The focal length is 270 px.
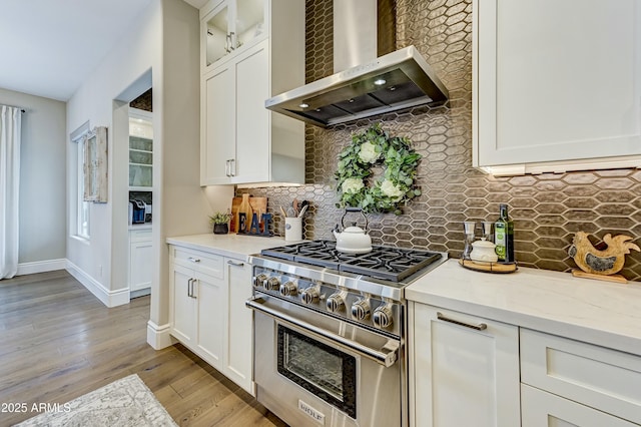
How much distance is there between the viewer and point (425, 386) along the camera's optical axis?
102 cm

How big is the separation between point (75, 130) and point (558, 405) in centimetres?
626

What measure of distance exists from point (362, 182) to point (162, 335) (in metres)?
2.11

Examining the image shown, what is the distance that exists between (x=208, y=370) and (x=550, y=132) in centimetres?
248

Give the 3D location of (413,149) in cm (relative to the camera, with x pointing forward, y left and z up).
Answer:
(169, -57, 39)

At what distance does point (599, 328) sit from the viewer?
71 cm

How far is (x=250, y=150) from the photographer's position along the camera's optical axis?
6.88ft

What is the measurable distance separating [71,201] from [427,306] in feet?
20.0

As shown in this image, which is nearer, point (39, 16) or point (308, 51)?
point (308, 51)

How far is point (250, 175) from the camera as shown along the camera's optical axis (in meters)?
2.09

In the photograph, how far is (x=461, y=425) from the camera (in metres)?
0.95

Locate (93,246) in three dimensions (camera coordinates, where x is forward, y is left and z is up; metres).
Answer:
(3.80, 3.14, -0.45)

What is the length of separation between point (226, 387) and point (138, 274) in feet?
8.00

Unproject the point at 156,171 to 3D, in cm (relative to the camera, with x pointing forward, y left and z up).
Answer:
(236, 141, 36)

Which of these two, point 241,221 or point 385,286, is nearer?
point 385,286

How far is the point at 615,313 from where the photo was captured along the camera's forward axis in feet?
2.62

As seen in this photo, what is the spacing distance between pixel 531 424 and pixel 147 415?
1890 millimetres

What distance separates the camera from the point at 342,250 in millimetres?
1561

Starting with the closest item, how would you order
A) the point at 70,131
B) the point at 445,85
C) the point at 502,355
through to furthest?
1. the point at 502,355
2. the point at 445,85
3. the point at 70,131

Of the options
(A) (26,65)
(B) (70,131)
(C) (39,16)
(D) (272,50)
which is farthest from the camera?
(B) (70,131)

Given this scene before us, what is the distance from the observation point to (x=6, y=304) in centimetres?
330

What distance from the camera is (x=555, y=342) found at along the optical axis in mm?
779

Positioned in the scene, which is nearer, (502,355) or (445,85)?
(502,355)
